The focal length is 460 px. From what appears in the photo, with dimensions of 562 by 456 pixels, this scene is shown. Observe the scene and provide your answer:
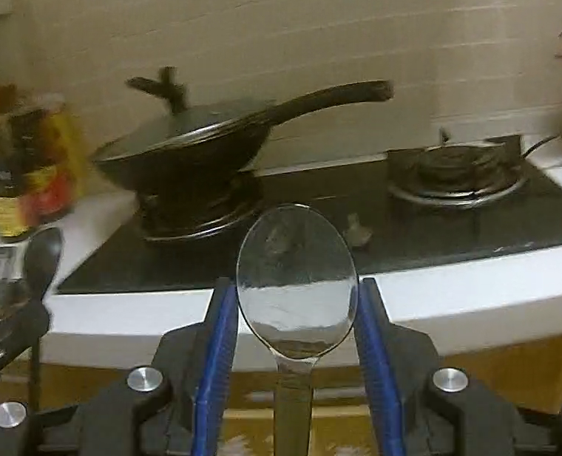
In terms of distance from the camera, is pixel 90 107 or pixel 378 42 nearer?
pixel 378 42

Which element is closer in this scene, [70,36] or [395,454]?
[395,454]

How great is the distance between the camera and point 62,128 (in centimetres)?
97.1

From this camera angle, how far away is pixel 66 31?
92.5 centimetres

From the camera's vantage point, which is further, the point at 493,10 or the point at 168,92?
the point at 493,10

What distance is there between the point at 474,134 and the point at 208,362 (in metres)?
0.928

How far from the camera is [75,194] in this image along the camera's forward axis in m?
1.004

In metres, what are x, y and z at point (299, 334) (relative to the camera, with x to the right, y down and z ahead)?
(0.005, 0.030, 0.125)

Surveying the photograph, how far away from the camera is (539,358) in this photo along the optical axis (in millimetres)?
424

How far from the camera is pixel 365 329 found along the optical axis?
10.7 cm

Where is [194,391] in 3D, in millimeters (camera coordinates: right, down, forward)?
(-16, 31, 81)

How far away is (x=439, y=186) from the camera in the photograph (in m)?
0.633

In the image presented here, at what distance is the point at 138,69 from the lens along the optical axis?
942 mm

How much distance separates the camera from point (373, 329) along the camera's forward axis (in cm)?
10.4

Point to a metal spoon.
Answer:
[297,278]

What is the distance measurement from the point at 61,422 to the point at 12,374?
61.4 centimetres

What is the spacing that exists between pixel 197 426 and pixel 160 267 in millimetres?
540

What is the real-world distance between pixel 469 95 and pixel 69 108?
92.3 cm
